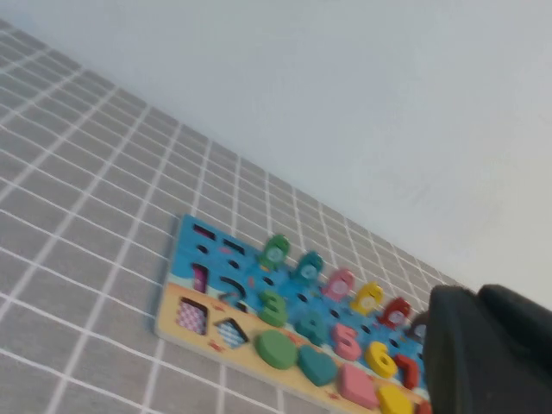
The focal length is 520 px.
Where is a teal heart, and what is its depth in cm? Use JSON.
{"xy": [316, 366], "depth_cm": 40.3}
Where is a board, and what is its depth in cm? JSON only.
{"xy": [221, 282], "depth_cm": 44.2}
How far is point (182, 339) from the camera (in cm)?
35.5
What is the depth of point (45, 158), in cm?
46.8
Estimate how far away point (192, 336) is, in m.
0.36
